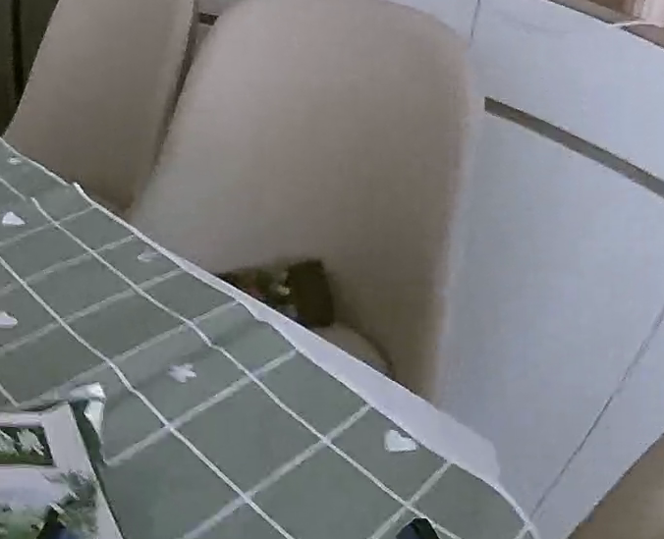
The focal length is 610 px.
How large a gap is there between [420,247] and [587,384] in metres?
0.393

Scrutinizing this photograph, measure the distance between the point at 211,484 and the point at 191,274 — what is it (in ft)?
0.487

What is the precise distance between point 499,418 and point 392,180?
506 mm

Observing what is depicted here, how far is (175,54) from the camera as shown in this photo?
86.9cm

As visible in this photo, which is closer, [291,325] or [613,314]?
[291,325]

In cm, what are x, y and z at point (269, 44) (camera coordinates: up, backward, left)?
(30.1, -77.0, 7.3)

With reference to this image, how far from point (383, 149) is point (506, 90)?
0.226 m

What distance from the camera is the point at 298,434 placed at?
0.260 m

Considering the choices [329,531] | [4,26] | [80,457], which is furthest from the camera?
[4,26]

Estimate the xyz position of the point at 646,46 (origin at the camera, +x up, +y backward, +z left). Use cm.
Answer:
(31.4, -70.5, -42.9)

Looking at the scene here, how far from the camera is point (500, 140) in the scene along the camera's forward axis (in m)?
0.880

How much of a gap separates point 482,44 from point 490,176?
0.201 m

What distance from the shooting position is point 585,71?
0.771 meters

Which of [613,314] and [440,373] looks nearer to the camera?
[440,373]

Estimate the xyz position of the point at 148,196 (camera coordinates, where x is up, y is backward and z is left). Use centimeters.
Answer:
(10.8, -83.3, 25.4)

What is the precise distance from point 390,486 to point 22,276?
0.767 feet

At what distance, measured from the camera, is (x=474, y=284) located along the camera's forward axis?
98.7 cm

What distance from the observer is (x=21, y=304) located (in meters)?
0.297

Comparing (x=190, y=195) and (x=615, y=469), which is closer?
(x=190, y=195)

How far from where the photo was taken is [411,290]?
806mm

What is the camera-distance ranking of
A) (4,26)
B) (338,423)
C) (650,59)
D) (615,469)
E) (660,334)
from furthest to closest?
(4,26)
(615,469)
(660,334)
(650,59)
(338,423)

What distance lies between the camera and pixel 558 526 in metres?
1.067

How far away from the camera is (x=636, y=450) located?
90.9cm
